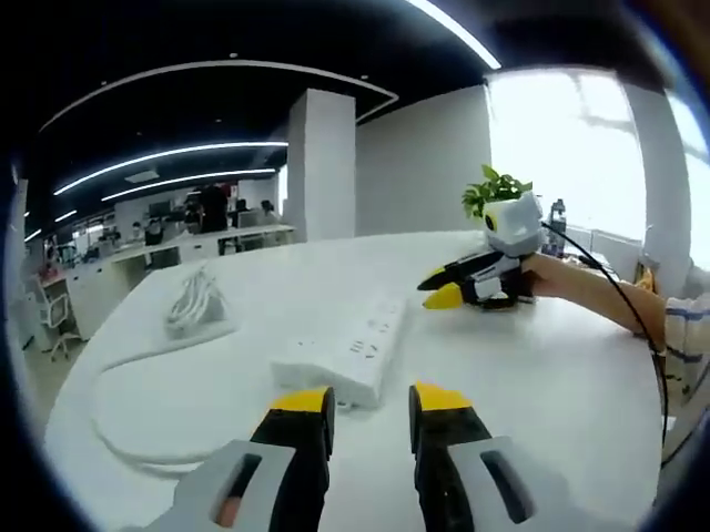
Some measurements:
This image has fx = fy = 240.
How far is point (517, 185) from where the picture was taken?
Roughly 81.1 centimetres
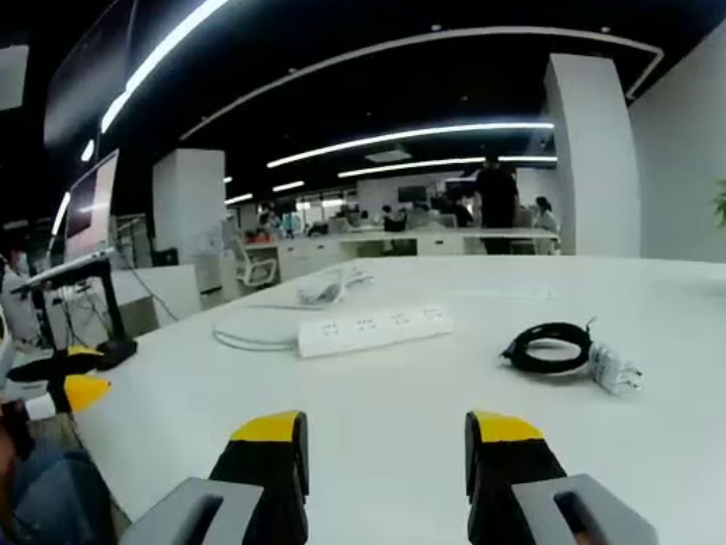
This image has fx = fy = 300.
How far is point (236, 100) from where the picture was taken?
Roughly 314.3 centimetres
